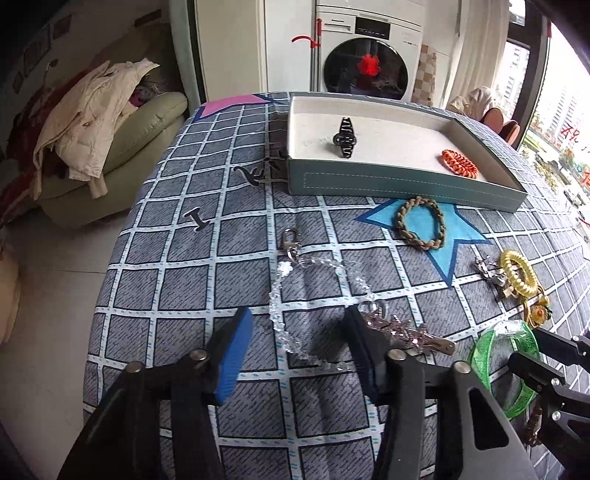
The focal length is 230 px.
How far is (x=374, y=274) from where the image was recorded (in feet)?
0.471

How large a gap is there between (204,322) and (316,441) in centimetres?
9.5

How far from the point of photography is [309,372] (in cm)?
10.9

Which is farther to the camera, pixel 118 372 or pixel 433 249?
pixel 433 249

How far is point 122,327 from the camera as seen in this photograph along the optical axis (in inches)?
4.68

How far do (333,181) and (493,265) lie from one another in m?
0.162

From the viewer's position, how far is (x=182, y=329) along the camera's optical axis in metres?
0.124

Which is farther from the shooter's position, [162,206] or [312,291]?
[162,206]

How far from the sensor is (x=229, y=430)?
0.293 ft

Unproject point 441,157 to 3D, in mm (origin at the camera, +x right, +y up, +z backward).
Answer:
(192, 128, -241)

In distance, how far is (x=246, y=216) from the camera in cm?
17.4

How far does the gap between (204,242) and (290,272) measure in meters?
0.071

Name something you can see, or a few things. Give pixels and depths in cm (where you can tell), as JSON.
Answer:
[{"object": "sparkly hair clip", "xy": [405, 329], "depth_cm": 12.0}, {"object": "orange coil tie", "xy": [459, 163]}, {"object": "clear bead bracelet", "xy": [276, 295]}, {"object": "teal tray", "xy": [405, 181], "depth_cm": 17.0}, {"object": "sofa", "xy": [114, 149], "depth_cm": 58.8}]

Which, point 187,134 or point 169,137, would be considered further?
point 169,137

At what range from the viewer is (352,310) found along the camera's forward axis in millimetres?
111

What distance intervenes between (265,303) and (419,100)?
157.4 centimetres

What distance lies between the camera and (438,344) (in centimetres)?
10.9

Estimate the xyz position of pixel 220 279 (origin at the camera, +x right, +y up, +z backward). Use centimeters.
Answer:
(-5.1, -1.7, -14.4)
